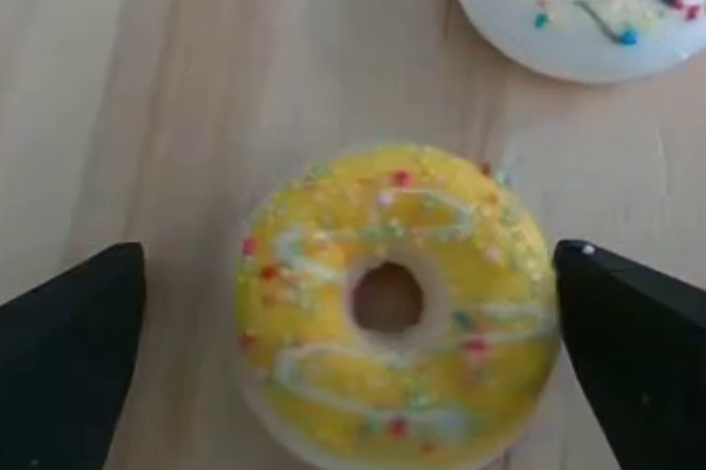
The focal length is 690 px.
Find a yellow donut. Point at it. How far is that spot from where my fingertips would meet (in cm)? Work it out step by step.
Where the fingertips would meet: at (367, 279), depth ≈ 10.9 cm
Yellow donut: at (395, 408), depth ≈ 9.0 cm
Ahead = object depth − fingertip depth = 9.0 − 10.9 = -1.9 cm
Right of the fingertips ≈ 0.2 cm
Down from the fingertips ≈ 1.4 cm
Total distance = √(ahead² + right² + down²) = √((-1.9)² + 0.2² + 1.4²) = 2.4 cm
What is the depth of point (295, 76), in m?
0.123
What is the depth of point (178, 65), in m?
0.124
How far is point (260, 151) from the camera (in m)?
0.119
